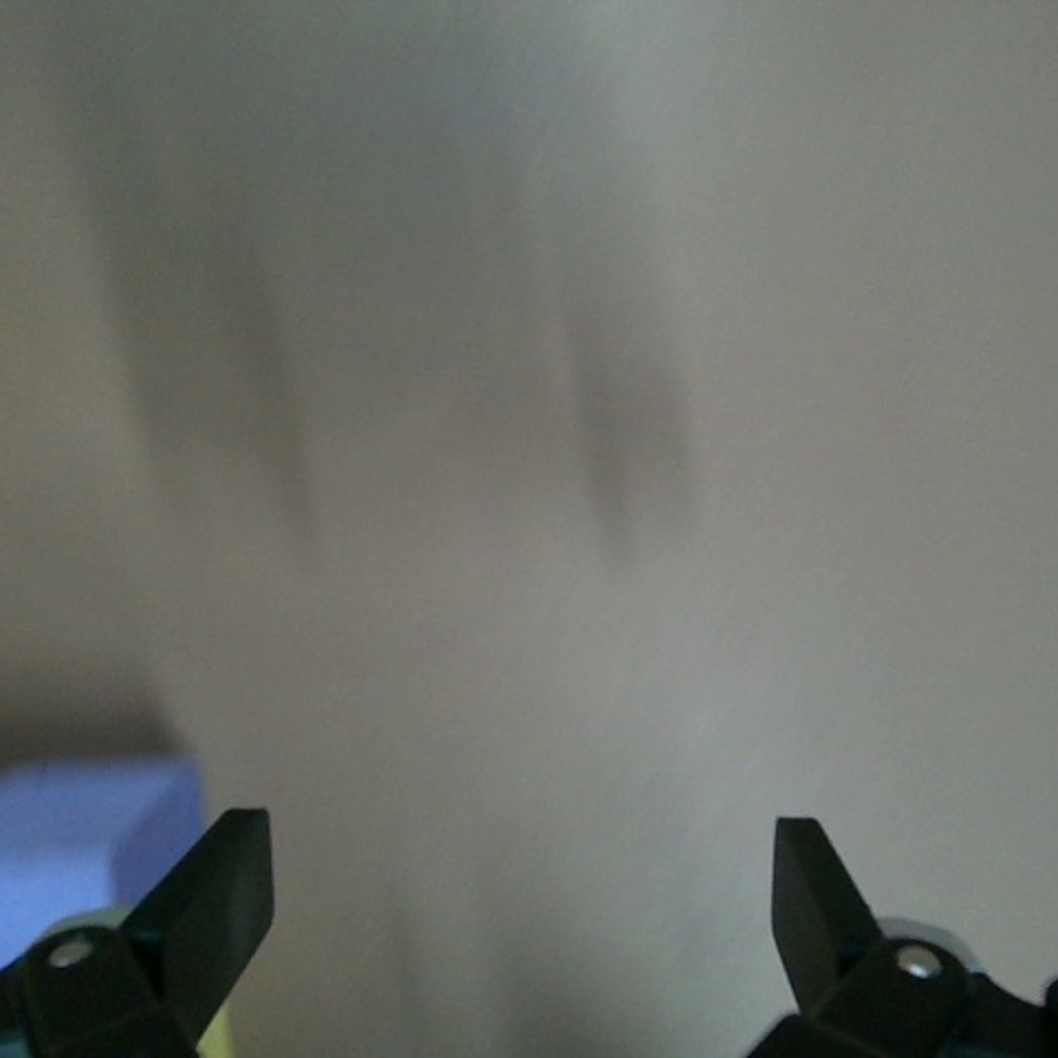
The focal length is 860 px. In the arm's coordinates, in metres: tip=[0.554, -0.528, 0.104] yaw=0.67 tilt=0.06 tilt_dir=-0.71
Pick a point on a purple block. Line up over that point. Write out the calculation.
Purple block: pixel (54, 843)
Going straight down, the gripper lands at: (541, 684)
Gap right in the picture ≈ -0.128 m
Gap up in the picture ≈ -0.023 m
Picture right, in the arm's axes = (cos(yaw), sin(yaw)) = (cos(0.67), sin(0.67)) = (0.784, 0.621)
Picture up, in the arm's axes = (-sin(yaw), cos(yaw)) = (-0.621, 0.784)
Move = gap right · picture right + gap up · picture up = -0.128 · (0.784, 0.621) + (-0.023) · (-0.621, 0.784) = (-0.086, -0.098) m
New position = tip + move = (0.554, -0.528) + (-0.086, -0.098) = (0.468, -0.626) m
Length of the move = √((-0.086)² + (-0.098)²) = 0.130 m
Already lined up (within 0.02 m)? 0.130 ≥ 0.02, so no
